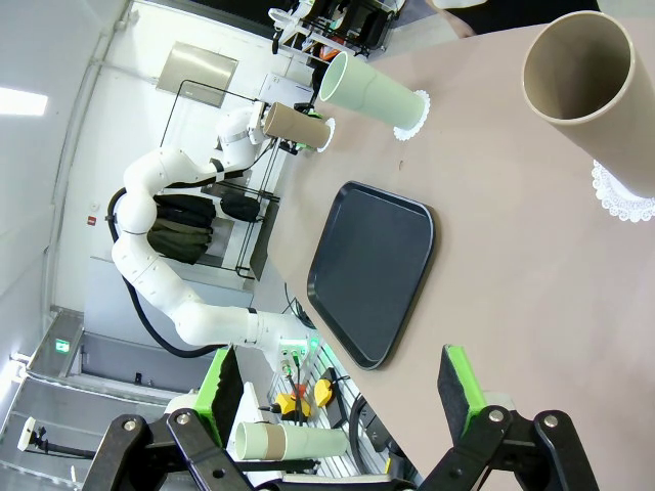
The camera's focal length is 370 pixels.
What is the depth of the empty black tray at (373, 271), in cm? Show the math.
True size ≈ 26.7 cm
Edges: (342, 345), (395, 194)
Apparent size = √((395 - 342)² + (345 - 194)²) = 160 px
Distance from the camera = focal length × true size / apparent size = 370 × 26.7 / 160 = 61.7 cm
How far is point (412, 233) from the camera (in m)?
0.531
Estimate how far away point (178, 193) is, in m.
3.843
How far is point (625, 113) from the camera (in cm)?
14.4
